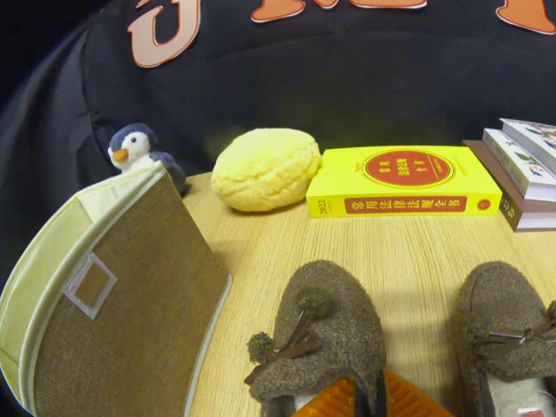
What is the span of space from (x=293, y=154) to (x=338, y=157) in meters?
0.11

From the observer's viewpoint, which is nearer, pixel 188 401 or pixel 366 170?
pixel 188 401

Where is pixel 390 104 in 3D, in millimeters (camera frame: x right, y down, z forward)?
(218, -268, 542)

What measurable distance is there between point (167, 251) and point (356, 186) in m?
0.26

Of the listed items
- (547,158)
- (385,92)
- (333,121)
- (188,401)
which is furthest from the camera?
(333,121)

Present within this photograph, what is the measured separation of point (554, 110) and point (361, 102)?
0.47 metres

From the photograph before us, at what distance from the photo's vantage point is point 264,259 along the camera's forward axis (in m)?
0.35

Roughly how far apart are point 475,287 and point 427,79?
0.52m

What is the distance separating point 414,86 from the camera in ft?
1.63

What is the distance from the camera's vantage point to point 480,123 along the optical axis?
0.49 meters

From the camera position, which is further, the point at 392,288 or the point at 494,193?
the point at 494,193

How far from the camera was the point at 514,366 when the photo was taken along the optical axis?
0.09 m

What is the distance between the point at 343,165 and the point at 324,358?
0.36m

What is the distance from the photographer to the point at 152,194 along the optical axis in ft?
0.74

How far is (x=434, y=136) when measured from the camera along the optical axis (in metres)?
0.55

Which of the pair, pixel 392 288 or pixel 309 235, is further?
pixel 309 235

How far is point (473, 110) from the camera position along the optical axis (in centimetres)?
47.7

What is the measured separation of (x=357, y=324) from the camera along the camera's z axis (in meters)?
0.14

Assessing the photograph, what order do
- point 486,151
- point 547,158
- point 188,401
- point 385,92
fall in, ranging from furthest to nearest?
point 385,92
point 486,151
point 547,158
point 188,401

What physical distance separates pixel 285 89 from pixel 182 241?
1.598ft

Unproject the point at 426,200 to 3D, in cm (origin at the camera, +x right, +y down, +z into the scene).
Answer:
(18.9, -1.7, 33.0)

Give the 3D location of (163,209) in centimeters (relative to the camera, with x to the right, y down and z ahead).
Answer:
(-10.4, -0.4, 23.8)

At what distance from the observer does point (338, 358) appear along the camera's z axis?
4.73 inches
